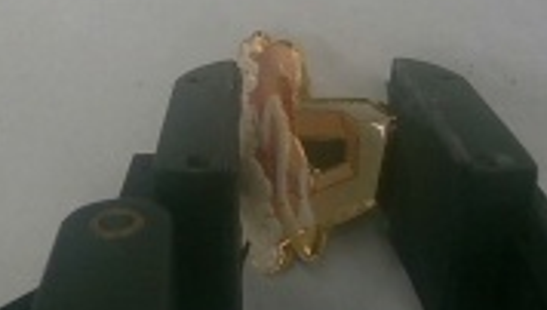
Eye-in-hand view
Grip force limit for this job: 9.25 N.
Question: Depth estimate for the point at [241, 32], please. Report lengths in centimeters.
Answer: 11.8 cm

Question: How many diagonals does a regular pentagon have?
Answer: A regular pentagon has five diagonals.

Question: Tell me which of the point at [450, 136] and the point at [29, 179] is more distant from the lens.
Answer: the point at [29, 179]

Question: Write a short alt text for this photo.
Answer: A shiny gold-edged object with a pinkish, ridged part sits between two black gripper jaws against a plain pale background.

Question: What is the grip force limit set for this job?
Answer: 9.25 N

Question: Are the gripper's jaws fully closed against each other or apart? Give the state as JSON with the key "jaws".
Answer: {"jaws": "apart"}

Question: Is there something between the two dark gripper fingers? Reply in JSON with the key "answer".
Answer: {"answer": "yes"}

